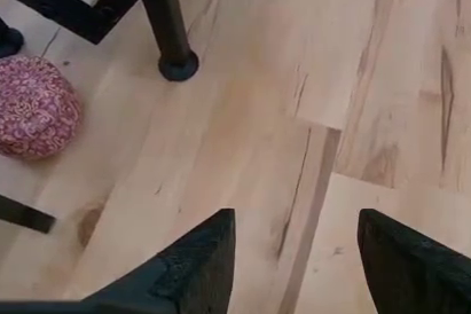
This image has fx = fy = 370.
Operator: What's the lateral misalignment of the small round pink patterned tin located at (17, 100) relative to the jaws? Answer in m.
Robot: Left: 0.157 meters.
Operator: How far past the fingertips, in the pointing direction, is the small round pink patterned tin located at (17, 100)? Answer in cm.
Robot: Around 11.9 centimeters.
